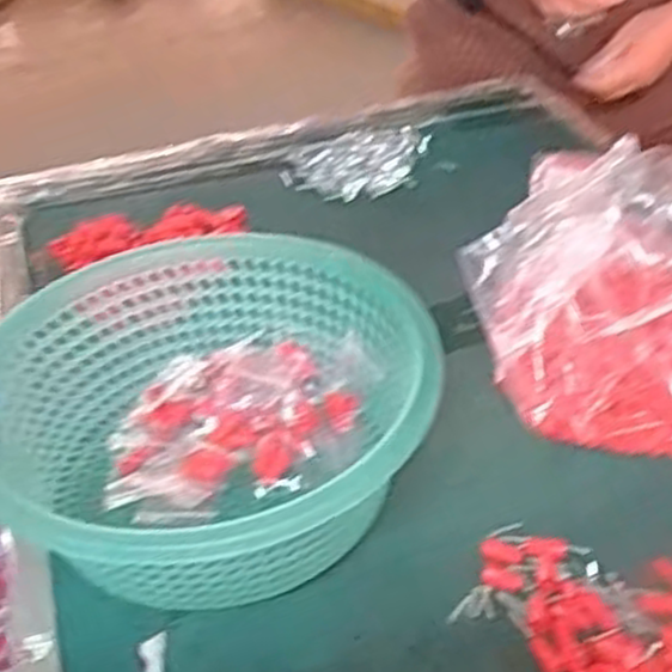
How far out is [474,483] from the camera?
581 millimetres

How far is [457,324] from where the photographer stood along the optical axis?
0.733 metres

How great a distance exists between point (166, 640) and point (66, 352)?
215 mm

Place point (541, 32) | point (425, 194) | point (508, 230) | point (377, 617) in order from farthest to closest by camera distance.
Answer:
point (541, 32), point (425, 194), point (508, 230), point (377, 617)

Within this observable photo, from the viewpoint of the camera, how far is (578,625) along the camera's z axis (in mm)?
497

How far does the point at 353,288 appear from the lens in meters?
0.635

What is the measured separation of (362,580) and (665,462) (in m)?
0.212

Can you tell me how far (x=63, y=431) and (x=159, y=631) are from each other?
171 mm

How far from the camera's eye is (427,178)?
0.935 m

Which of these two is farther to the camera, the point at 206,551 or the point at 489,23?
the point at 489,23

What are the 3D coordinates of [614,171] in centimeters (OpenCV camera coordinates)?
(21.3, -12.6, 71.5)

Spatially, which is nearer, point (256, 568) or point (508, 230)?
point (256, 568)

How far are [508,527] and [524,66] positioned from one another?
0.804m

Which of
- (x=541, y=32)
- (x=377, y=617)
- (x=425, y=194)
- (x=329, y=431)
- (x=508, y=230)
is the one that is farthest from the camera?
(x=541, y=32)

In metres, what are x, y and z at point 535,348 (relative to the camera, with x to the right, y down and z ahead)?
(0.140, 0.009, 0.652)

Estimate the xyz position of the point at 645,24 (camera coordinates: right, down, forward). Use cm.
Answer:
(37.5, -37.7, 113.6)

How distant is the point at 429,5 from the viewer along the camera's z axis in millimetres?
1170

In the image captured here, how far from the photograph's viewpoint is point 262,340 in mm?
679

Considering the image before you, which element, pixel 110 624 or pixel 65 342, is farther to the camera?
pixel 65 342

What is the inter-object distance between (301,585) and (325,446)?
111mm

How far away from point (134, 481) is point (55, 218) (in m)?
0.431

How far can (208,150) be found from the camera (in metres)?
1.024

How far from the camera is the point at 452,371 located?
0.672 m
